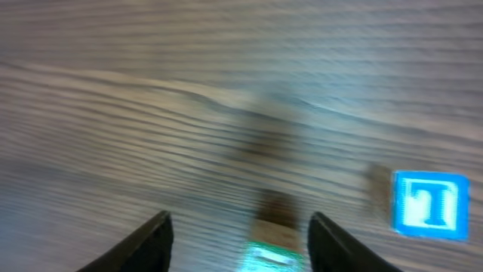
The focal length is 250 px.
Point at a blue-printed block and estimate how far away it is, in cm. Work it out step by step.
Position in the image: (432, 193)
Opposite edges: (429, 236), (432, 172)
Size in the image = √((432 - 429)² + (236 - 172)²) = 64 px
Physical size ≈ 3.0 cm
Distance = focal length × physical size / size in the image = 250 × 3.0 / 64 = 11.7 cm
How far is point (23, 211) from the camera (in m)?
0.181
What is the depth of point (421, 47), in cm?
14.1
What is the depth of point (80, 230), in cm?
17.4
